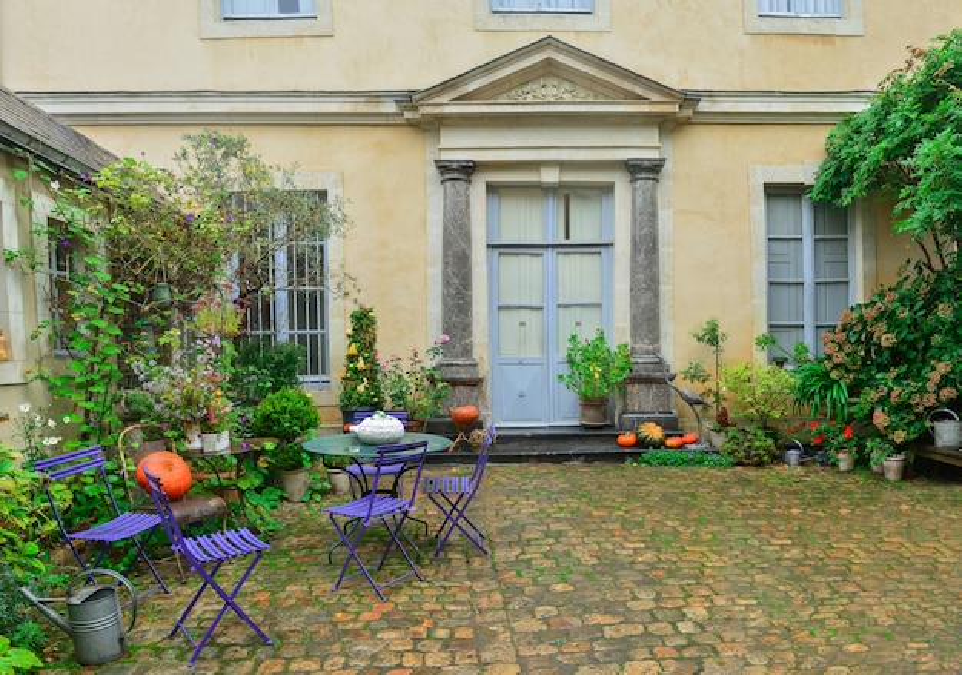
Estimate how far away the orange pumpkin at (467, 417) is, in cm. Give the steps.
Edges: (449, 415), (480, 415)
Actual size ≈ 33.2 cm
Apparent size = 480 − 449 = 31 px
Focal length ≈ 700 px
Depth = focal length × actual size ÷ apparent size = 700 × 33.2 ÷ 31 = 749.7 cm
